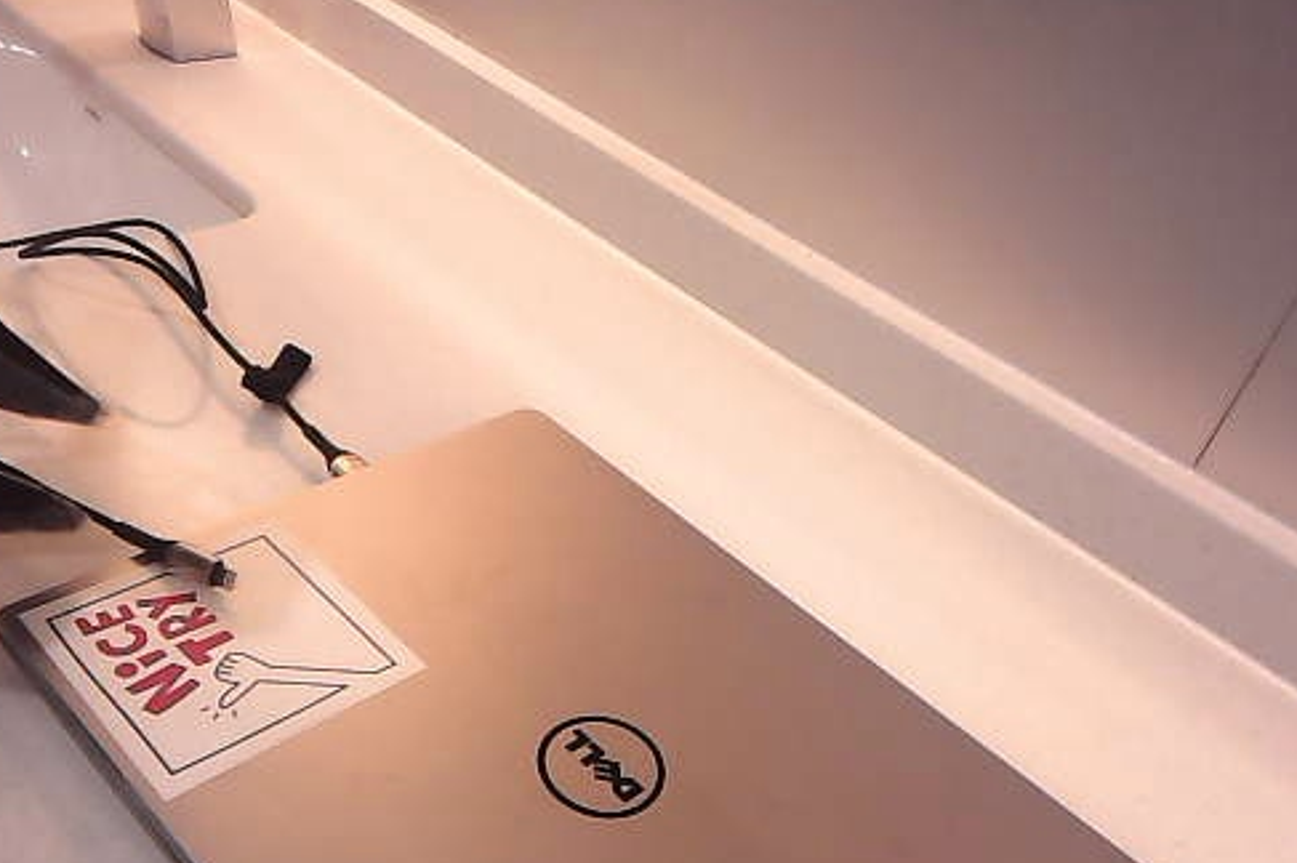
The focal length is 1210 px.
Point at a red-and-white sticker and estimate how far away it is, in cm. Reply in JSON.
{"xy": [201, 675], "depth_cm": 37.6}
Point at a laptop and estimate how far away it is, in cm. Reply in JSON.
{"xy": [496, 739], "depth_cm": 37.7}
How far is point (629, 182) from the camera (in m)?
0.654
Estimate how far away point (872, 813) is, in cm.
38.2
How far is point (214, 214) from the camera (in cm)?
64.0
